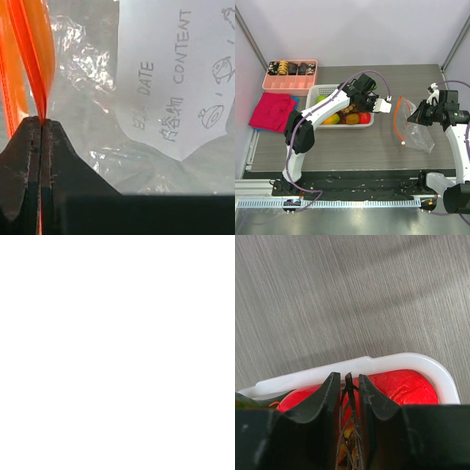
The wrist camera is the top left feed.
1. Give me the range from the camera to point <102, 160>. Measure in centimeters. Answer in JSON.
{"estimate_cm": 37.7}
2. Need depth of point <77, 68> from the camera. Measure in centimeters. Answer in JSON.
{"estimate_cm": 35.5}
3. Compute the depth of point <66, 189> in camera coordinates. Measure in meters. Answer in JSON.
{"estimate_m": 0.084}
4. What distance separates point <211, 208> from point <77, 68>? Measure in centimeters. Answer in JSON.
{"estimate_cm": 32.5}
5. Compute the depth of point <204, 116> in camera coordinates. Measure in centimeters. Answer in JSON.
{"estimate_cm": 33.1}
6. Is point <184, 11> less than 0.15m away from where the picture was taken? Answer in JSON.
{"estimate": false}
